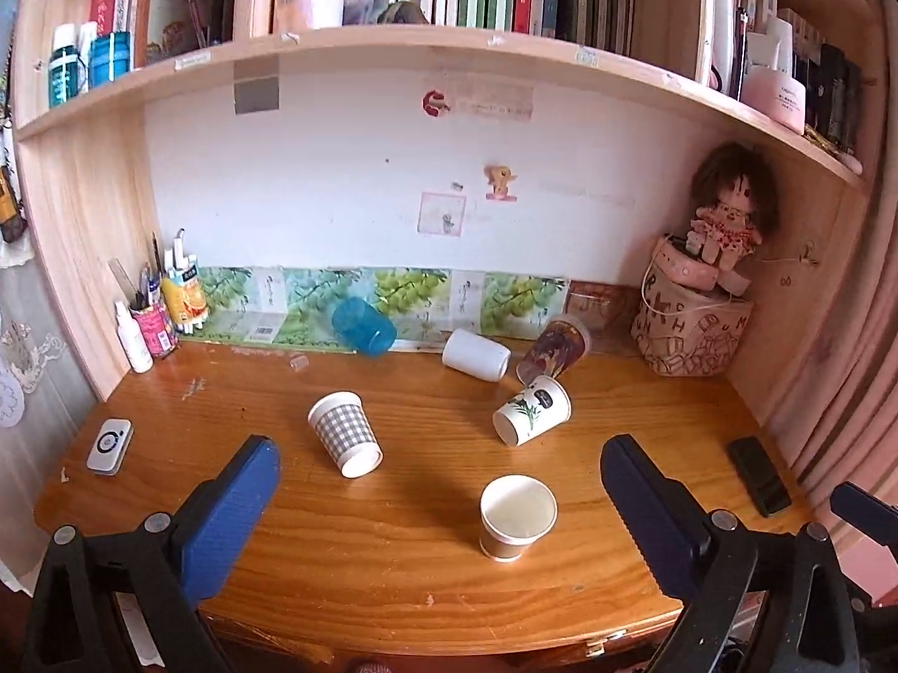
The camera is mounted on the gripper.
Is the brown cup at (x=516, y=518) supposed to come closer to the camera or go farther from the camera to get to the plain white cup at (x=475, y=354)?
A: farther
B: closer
A
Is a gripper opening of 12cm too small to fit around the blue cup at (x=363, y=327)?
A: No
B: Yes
A
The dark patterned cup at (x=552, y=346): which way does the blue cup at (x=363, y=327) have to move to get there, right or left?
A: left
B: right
B
